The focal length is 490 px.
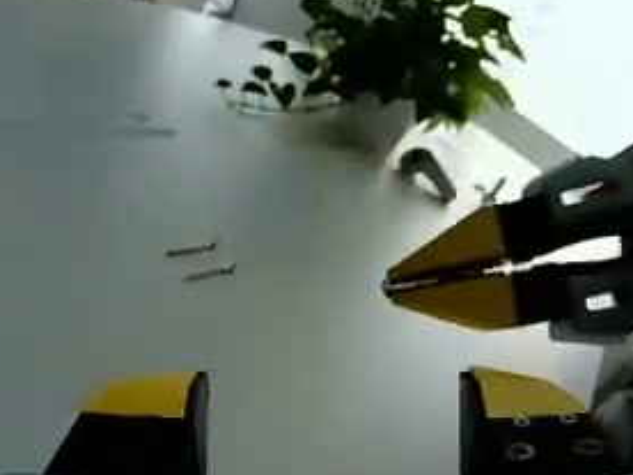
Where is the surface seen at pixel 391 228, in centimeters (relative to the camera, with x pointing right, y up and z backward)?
(10.0, 1.1, -64.7)

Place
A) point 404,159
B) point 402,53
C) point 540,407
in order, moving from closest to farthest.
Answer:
1. point 540,407
2. point 402,53
3. point 404,159

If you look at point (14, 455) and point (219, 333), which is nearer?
point (14, 455)

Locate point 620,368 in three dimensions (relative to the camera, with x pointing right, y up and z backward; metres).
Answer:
(0.810, -0.386, -1.103)

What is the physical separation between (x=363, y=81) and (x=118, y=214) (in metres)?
0.497

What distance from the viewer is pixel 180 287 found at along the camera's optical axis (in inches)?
14.28

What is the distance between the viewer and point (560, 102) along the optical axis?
2.119m

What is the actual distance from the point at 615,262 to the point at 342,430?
0.227 meters

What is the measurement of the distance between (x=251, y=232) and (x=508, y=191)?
0.901 m

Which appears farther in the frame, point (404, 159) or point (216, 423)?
point (404, 159)

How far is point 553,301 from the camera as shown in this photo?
0.166 meters

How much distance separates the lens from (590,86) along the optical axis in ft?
6.608

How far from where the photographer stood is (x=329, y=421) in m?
0.330

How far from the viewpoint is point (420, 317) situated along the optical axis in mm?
501

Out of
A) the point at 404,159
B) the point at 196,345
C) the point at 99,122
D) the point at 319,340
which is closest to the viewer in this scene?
the point at 196,345

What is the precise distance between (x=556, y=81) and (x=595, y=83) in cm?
20.5

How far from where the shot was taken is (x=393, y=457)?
326mm

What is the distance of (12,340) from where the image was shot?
246mm

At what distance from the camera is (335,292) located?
0.464 m

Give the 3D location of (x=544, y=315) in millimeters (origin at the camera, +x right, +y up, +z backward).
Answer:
(84, -31, -166)

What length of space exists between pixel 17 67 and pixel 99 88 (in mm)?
113

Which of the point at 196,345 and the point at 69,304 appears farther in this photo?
the point at 196,345

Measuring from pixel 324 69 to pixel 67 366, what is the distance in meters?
0.649
